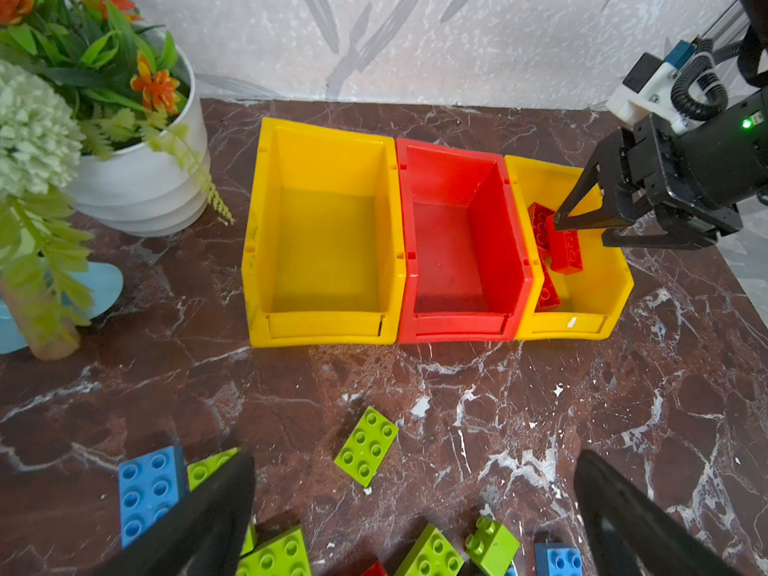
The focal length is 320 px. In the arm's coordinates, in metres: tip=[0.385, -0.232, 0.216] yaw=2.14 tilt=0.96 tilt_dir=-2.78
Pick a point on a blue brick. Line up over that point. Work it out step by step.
Blue brick: pixel (151, 476)
Where the gripper would land: (347, 465)
Offset right in the image ~ -0.131 m
Offset up in the image ~ -0.004 m
Image right, in the arm's axes = (cos(yaw), sin(yaw)) = (cos(2.14), sin(2.14)) = (-0.539, 0.842)
Image up, in the arm's axes = (-sin(yaw), cos(yaw)) = (-0.842, -0.539)
Move = offset right * image right + offset up * image up = -0.131 * (-0.539, 0.842) + (-0.004) * (-0.842, -0.539) = (0.074, -0.108) m
Goal = tip + move = (0.385, -0.232) + (0.074, -0.108) = (0.459, -0.340) m
Distance to move = sqrt(0.074**2 + (-0.108)**2) = 0.131 m
Lined up to begin with (within 0.02 m)? 0.131 >= 0.02, so no
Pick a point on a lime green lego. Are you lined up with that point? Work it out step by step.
Lime green lego: pixel (363, 452)
Where the gripper would land: (347, 465)
Offset right in the image ~ 0.013 m
Offset up in the image ~ 0.009 m
Image right, in the arm's axes = (cos(yaw), sin(yaw)) = (cos(2.14), sin(2.14)) = (-0.539, 0.842)
Image up, in the arm's axes = (-sin(yaw), cos(yaw)) = (-0.842, -0.539)
Move = offset right * image right + offset up * image up = 0.013 * (-0.539, 0.842) + 0.009 * (-0.842, -0.539) = (-0.015, 0.006) m
Goal = tip + move = (0.385, -0.232) + (-0.015, 0.006) = (0.370, -0.226) m
Distance to move = sqrt((-0.015)**2 + 0.006**2) = 0.016 m
Lined up (within 0.02 m)? 0.016 < 0.02, so yes
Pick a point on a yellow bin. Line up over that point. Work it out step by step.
Yellow bin: pixel (324, 265)
Where the gripper would land: (347, 465)
Offset right in the image ~ -0.035 m
Offset up in the image ~ 0.171 m
Image right, in the arm's axes = (cos(yaw), sin(yaw)) = (cos(2.14), sin(2.14)) = (-0.539, 0.842)
Image up, in the arm's axes = (-sin(yaw), cos(yaw)) = (-0.842, -0.539)
Move = offset right * image right + offset up * image up = -0.035 * (-0.539, 0.842) + 0.171 * (-0.842, -0.539) = (-0.125, -0.122) m
Goal = tip + move = (0.385, -0.232) + (-0.125, -0.122) = (0.260, -0.354) m
Distance to move = sqrt((-0.125)**2 + (-0.122)**2) = 0.175 m
Lined up to begin with (within 0.02 m)? 0.175 >= 0.02, so no
